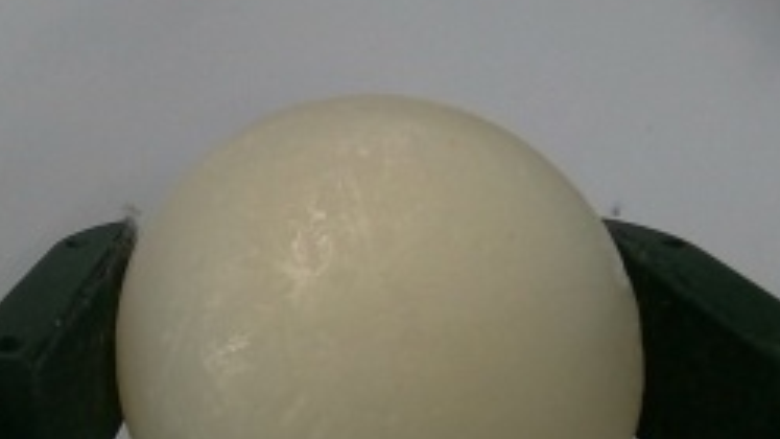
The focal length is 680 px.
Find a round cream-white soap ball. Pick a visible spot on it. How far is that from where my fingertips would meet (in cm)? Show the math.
Where the fingertips would meet: at (349, 271), depth ≈ 11.4 cm
Round cream-white soap ball: at (380, 337), depth ≈ 7.2 cm
Ahead = object depth − fingertip depth = 7.2 − 11.4 = -4.2 cm
Right of the fingertips ≈ 0.0 cm
Down from the fingertips ≈ 0.4 cm
Total distance = √(ahead² + right² + down²) = √((-4.2)² + 0.0² + 0.4²) = 4.2 cm
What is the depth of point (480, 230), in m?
0.075
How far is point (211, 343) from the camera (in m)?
0.074
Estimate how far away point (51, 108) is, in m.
0.168
